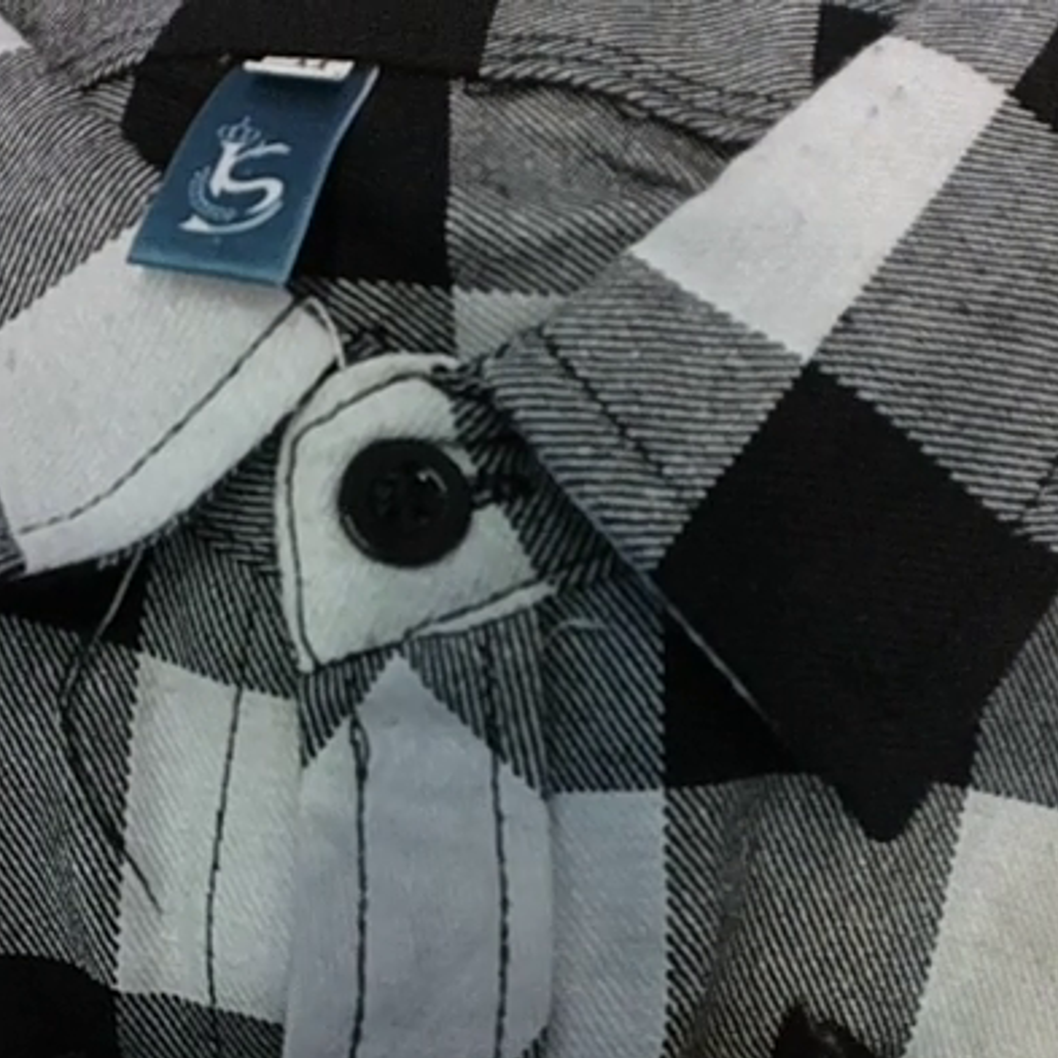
**Question:** To set a cup at the far left of the pair in the image, next to which object should it go, the collar or the dark button at [405, 499]?
**Answer:** The dark button.

**Question:** Using clock directions with 12 straight ahead, is the check shirt at [841, 674] nearer 3 o'clock or 9 o'clock for someone behind the camera facing the same way?
**Answer:** 3 o'clock.

**Question:** If a vertical line swept across the image from left to right, which would it hit last: the dark button at [405, 499] or the collar?
**Answer:** The collar.

